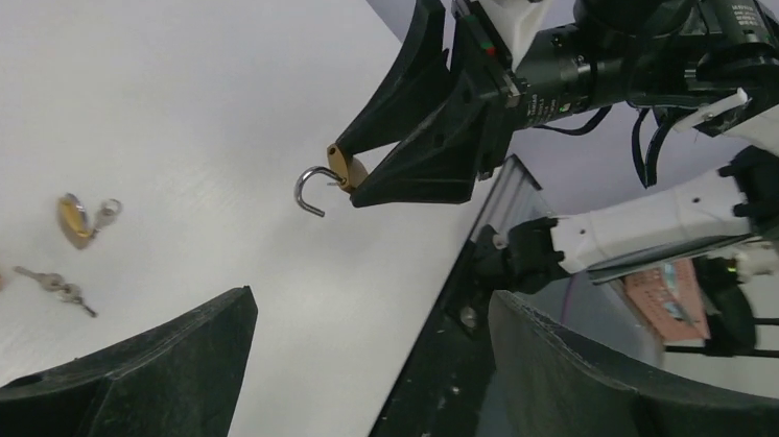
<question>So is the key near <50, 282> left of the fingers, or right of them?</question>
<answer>left</answer>
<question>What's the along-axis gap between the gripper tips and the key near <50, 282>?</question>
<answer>~0.118 m</answer>
